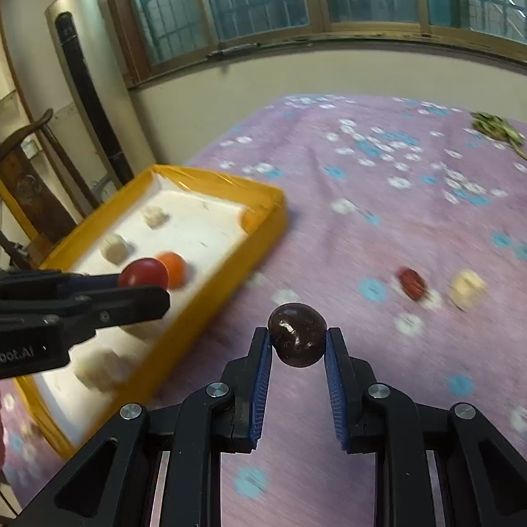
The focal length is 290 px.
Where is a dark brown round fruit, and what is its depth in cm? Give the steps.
Location: (297, 328)
Edges: (297, 302), (297, 367)
Apparent size = 367 - 302 = 65 px
Real size ≈ 2.7 cm
Distance = focal length · real size / apparent size = 290 · 2.7 / 65 = 12.0 cm
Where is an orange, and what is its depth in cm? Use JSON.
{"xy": [173, 263], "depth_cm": 24.8}
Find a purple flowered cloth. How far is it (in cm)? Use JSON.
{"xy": [388, 185], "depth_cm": 32.0}
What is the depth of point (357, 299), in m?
0.224
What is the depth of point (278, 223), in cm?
27.8
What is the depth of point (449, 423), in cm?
6.1
